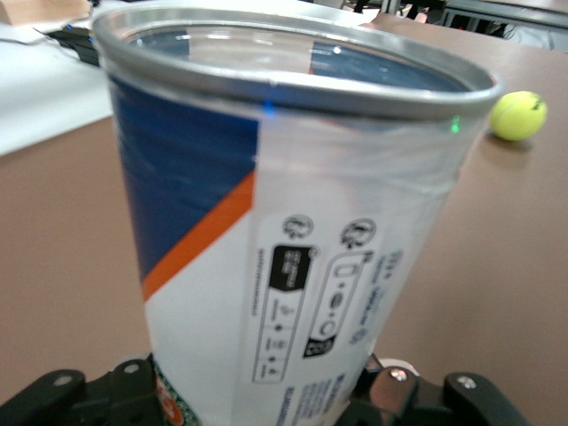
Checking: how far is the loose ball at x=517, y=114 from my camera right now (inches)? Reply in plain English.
In this image, the depth of the loose ball at x=517, y=114 is roughly 18.2 in.

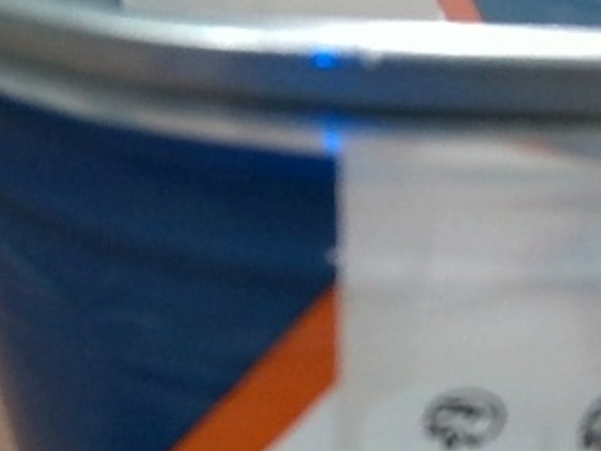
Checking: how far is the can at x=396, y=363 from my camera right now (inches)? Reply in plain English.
In this image, the depth of the can at x=396, y=363 is roughly 2.4 in.

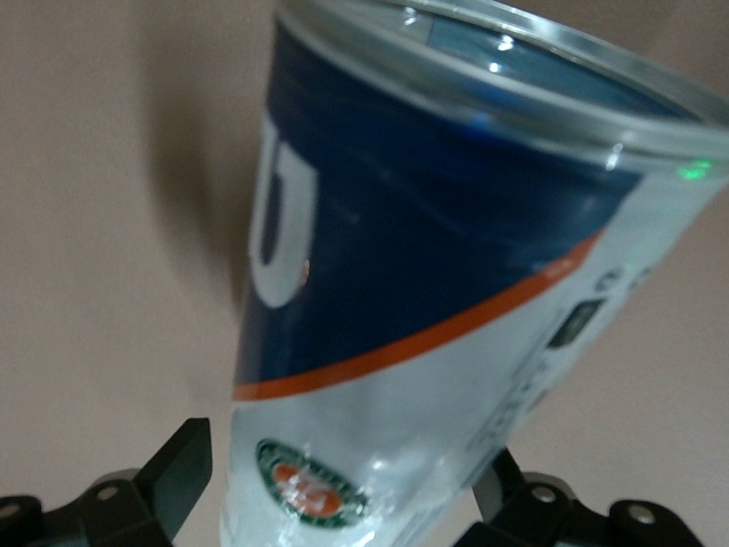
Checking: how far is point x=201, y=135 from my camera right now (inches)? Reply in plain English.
In this image, the depth of point x=201, y=135 is roughly 4.8 in.

